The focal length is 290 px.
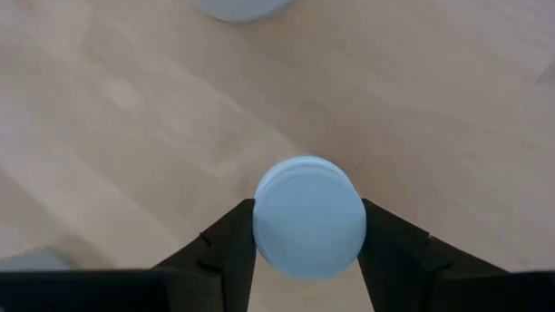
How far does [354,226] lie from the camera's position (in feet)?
0.288

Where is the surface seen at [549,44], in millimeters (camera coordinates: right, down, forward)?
(136, -56, 148)

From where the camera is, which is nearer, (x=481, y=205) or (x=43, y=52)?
(x=481, y=205)

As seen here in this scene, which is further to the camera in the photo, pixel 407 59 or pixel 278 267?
pixel 407 59

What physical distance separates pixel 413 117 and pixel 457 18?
5.6 cm

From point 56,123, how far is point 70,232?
0.262ft

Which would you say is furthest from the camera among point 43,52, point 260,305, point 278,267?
point 43,52

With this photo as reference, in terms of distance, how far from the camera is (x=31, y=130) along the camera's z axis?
0.214 meters

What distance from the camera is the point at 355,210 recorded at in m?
0.088

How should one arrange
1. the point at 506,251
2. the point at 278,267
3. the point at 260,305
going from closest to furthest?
the point at 278,267, the point at 506,251, the point at 260,305

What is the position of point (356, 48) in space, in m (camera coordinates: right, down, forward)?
(0.045, -0.061, 0.166)

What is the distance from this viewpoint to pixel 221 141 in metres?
0.184

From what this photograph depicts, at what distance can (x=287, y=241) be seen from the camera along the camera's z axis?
8.8cm

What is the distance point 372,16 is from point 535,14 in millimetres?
79

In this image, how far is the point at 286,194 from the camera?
88 mm

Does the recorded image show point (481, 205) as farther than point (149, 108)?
No

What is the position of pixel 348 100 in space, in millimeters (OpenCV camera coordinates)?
(41, -32, 168)

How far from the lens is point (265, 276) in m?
0.180

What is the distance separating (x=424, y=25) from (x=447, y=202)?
0.097m

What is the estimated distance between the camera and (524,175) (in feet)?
0.495

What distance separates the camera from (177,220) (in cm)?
19.1

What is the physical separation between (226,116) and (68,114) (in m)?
0.121

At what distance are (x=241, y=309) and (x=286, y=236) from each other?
0.023 m
